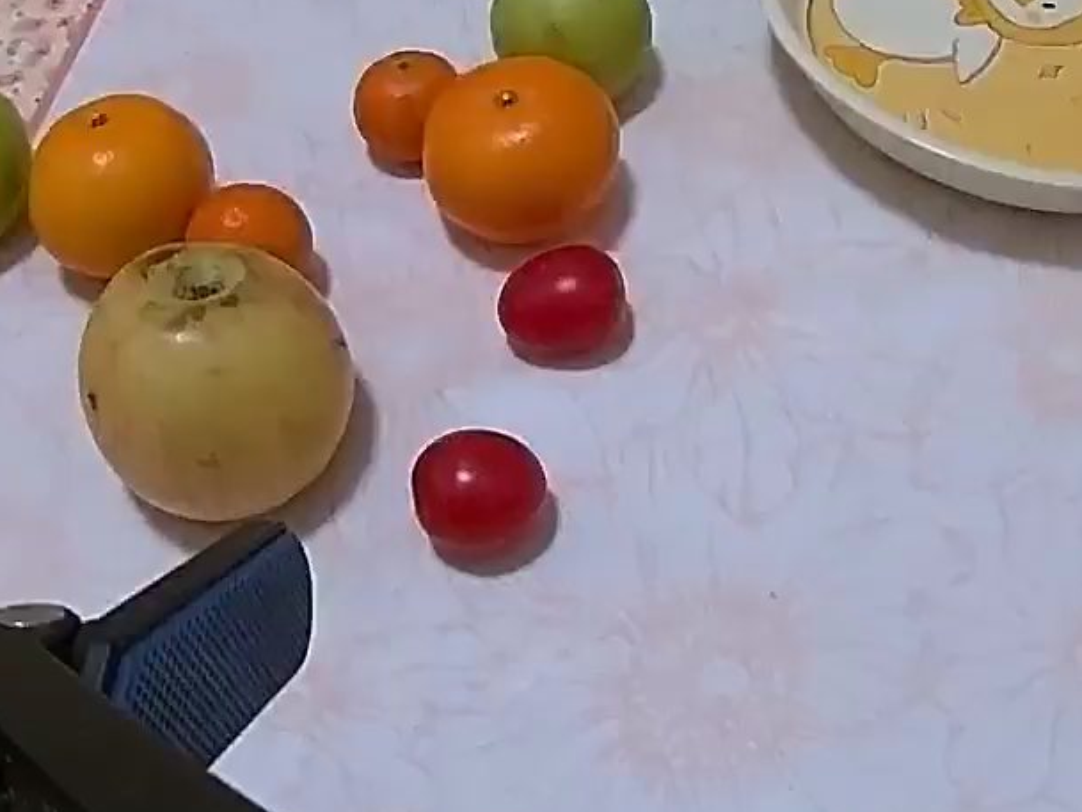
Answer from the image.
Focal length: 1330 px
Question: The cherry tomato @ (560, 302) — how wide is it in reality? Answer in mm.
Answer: The cherry tomato @ (560, 302): about 35 millimeters.

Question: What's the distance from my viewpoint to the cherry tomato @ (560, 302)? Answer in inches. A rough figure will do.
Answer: I'd say 14 inches.

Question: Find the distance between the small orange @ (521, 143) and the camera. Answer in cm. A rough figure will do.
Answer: The small orange @ (521, 143) sits about 37 centimeters away.

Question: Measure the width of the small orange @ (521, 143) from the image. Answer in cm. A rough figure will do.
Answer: I'd estimate 6 centimeters.

